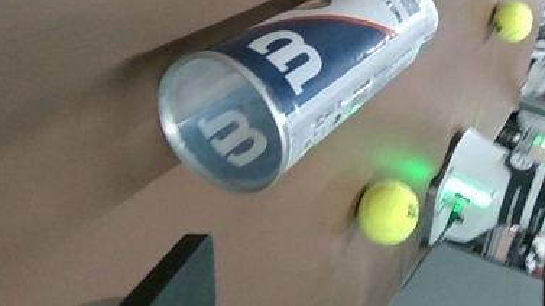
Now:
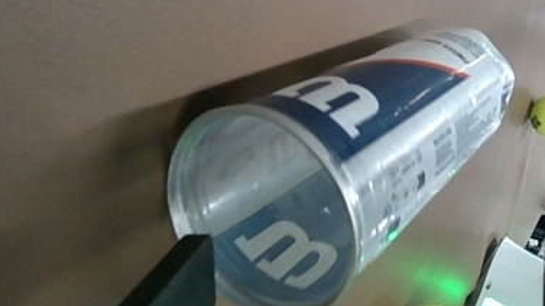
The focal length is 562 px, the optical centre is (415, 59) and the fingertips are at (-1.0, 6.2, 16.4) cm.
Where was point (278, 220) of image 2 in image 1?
[229, 109]
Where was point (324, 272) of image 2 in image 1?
[257, 155]
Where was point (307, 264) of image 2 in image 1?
[245, 147]
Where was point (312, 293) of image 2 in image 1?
[251, 176]
